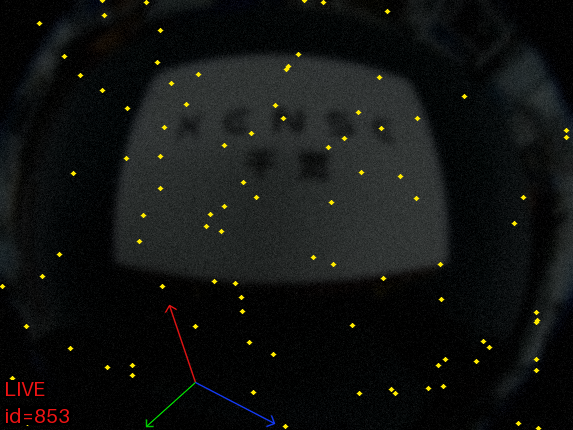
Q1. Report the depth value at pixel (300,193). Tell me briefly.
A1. Looks like 0.074 m.

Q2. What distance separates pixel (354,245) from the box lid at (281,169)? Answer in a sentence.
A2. My estimate is 0.043 m.

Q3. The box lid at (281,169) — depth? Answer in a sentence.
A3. I'd estimate 0.075 m.

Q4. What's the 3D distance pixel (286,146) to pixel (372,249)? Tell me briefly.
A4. Straight line: 0.056 m.

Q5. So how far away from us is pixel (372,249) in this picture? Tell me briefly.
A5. Approximately 0.073 m.

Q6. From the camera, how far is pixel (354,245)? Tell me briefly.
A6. Roughly 0.072 m from the viewpoint.

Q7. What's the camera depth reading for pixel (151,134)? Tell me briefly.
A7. Looks like 0.075 m.

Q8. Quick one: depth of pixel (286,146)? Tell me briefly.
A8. 0.077 m from the camera.

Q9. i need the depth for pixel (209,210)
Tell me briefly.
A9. Approximately 0.071 m.

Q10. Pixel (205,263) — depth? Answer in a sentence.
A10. I'd estimate 0.067 m.

